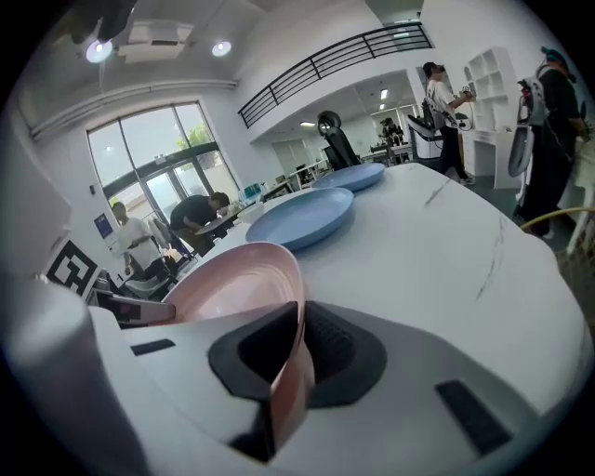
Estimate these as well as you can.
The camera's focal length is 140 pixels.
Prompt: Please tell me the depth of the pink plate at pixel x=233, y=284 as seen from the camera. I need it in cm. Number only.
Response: 17.7

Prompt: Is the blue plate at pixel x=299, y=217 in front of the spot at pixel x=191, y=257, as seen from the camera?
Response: yes

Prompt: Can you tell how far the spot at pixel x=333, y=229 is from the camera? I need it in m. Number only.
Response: 0.216

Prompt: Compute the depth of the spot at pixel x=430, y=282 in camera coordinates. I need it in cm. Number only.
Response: 10.5

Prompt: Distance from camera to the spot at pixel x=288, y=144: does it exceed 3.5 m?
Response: yes

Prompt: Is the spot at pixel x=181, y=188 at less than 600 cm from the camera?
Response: yes

